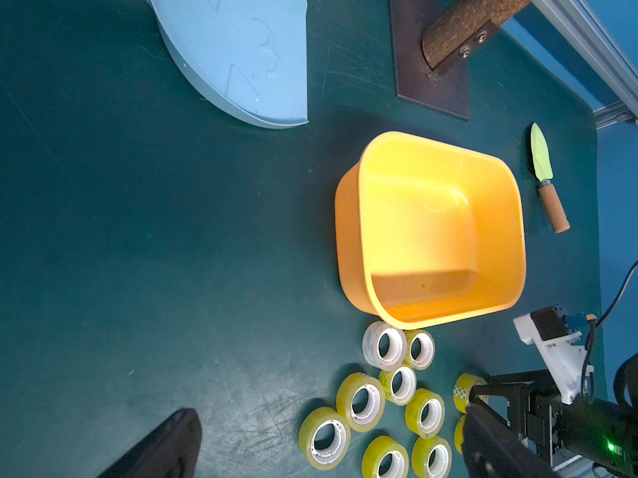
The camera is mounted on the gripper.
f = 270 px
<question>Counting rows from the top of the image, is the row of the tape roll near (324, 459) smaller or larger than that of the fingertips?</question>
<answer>The row number is larger for the tape roll near (324, 459).</answer>
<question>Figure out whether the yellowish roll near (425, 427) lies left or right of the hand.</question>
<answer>From what I can see, right.</answer>
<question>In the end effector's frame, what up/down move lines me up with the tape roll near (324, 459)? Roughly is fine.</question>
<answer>The TCP, moving up or down in the gripper's frame to center on the tape roll near (324, 459), needs to go 0.17 m down.</answer>
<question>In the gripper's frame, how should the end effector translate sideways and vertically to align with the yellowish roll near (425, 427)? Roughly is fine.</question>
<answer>It's 0.10 m right and 0.21 m down in the gripper's frame.</answer>
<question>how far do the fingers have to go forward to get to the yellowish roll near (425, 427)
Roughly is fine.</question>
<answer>The yellowish roll near (425, 427) is 0.12 m ahead.</answer>
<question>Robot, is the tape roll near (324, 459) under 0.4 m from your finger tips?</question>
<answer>yes</answer>
